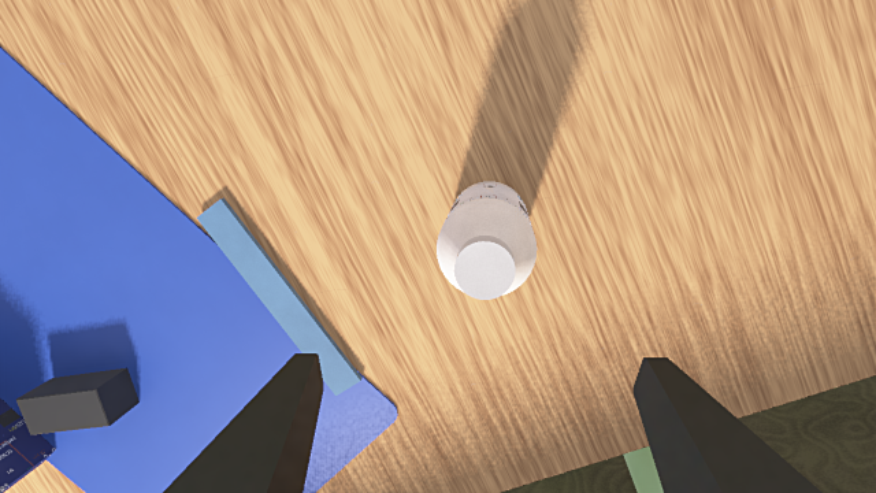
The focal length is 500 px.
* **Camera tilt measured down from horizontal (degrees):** 74
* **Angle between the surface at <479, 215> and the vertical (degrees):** 30
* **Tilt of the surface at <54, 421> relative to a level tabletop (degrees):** 0
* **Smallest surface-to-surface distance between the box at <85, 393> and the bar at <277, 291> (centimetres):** 14.6
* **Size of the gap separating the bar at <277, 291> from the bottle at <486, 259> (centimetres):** 13.1
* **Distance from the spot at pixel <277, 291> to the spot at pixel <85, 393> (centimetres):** 17.7
